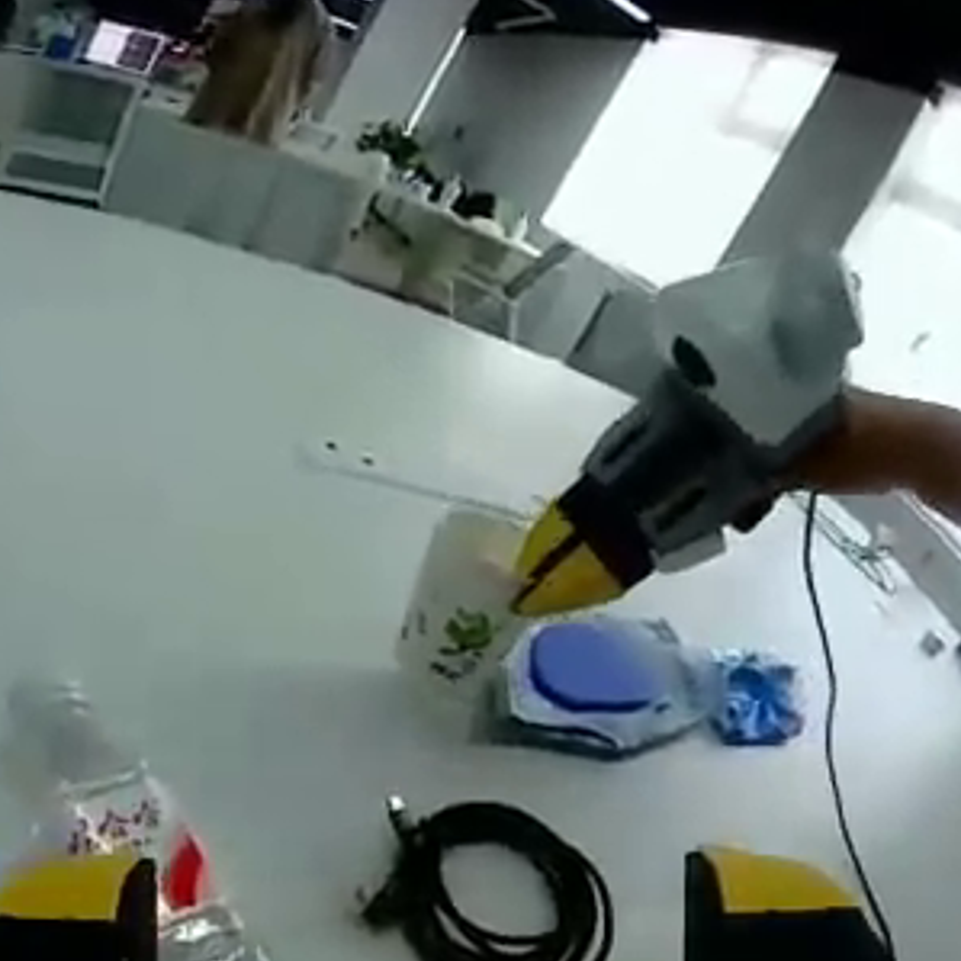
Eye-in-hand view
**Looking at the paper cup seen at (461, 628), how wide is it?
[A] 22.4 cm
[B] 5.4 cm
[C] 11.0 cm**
B

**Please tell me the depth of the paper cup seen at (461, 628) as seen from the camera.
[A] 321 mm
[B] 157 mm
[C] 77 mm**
A

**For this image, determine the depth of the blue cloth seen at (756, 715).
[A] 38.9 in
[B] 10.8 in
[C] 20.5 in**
C

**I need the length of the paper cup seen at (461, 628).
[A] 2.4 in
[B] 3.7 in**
B

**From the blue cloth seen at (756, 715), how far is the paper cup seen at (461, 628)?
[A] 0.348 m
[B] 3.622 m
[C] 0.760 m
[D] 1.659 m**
A

